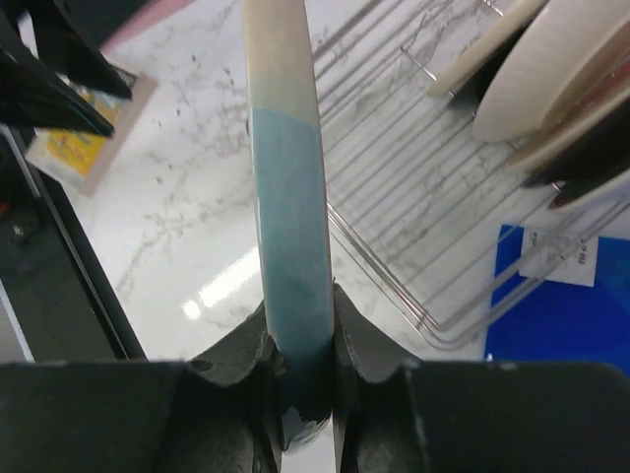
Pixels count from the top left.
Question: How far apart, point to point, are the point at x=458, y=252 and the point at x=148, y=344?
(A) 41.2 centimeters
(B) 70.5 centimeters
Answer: A

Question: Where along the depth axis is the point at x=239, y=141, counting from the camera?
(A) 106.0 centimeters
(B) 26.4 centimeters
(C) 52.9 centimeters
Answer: C

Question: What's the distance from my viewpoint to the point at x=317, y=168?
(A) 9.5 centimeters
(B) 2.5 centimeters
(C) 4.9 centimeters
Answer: A

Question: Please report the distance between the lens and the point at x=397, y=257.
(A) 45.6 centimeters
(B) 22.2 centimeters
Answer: A

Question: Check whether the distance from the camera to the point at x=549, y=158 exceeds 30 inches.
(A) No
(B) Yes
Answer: A

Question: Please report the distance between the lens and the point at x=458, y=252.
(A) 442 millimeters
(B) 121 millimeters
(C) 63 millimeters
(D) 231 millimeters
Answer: A

